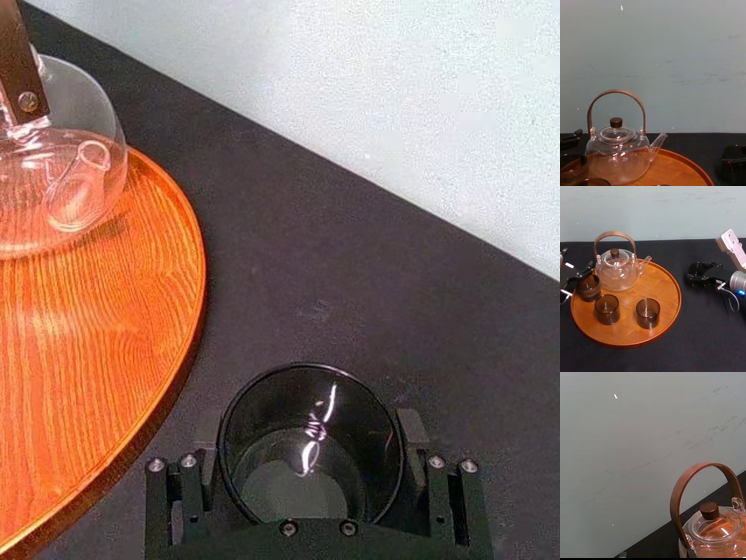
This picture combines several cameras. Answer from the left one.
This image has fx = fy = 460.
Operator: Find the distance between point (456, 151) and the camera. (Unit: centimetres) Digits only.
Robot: 30.6
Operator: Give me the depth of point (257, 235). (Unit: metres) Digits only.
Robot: 0.315
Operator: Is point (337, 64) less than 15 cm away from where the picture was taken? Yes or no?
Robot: no
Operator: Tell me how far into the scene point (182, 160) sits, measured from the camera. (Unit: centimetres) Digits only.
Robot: 36.8
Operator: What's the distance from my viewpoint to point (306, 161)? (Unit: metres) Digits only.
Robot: 0.378
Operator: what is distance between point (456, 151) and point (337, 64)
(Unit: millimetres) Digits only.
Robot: 105
